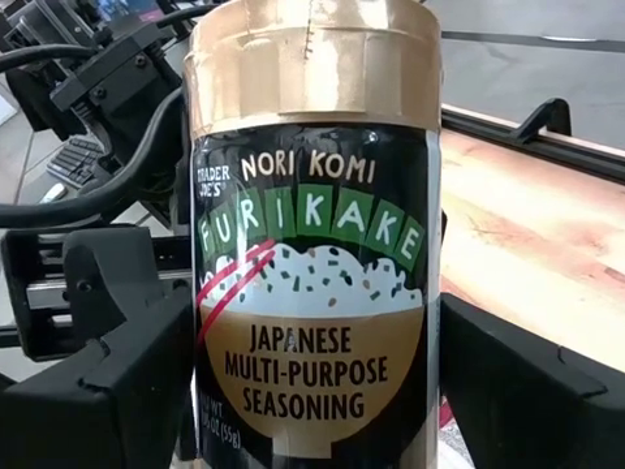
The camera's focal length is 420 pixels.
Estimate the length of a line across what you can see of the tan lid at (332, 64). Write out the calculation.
True size ~ 5.3 cm
Opposite edges: (185, 69), (440, 61)
Size in the image = sqrt((440 - 185)**2 + (69 - 61)**2) = 255 px
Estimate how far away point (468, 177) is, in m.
0.560
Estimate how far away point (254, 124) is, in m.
0.080
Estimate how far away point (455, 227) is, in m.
0.517
